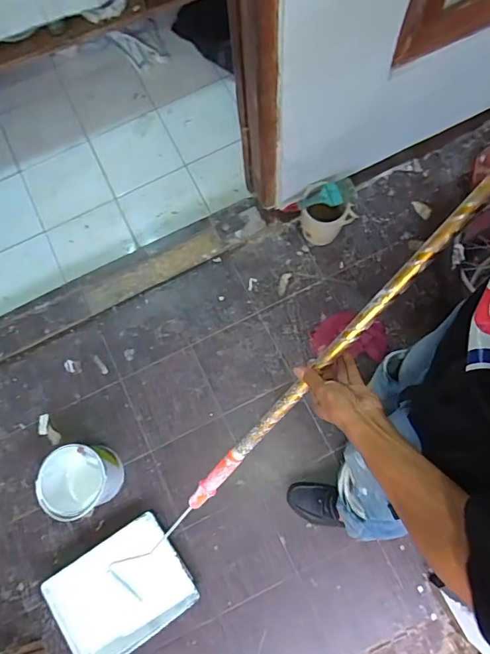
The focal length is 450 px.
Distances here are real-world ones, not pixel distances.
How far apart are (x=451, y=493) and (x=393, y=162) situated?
138.4cm

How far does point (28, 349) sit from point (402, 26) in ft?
4.62

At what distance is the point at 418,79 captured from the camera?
1.18m

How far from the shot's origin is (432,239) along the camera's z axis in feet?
1.90

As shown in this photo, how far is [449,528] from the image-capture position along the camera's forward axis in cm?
41.7

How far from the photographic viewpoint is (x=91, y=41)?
6.206ft

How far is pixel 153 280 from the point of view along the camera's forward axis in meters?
1.54

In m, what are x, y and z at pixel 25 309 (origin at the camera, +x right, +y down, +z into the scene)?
(-0.762, -0.061, 1.560)

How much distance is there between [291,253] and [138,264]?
0.54 m

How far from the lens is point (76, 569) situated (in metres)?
1.26

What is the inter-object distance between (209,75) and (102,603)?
6.303ft

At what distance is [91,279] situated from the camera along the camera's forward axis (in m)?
1.55

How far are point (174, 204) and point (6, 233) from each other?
70.5cm

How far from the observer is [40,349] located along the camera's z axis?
59.59 inches

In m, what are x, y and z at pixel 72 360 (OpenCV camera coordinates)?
(-0.577, 0.112, 1.502)

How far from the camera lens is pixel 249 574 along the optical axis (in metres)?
1.31

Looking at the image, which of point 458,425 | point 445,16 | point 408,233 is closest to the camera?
point 458,425

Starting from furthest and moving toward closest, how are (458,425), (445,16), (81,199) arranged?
1. (81,199)
2. (445,16)
3. (458,425)

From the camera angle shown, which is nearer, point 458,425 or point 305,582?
point 458,425

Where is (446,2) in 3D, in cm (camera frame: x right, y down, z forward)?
(44.8, -71.9, 99.7)

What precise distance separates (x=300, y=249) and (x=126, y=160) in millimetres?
821

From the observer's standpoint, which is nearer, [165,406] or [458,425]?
[458,425]

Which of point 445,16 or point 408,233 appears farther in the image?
point 408,233
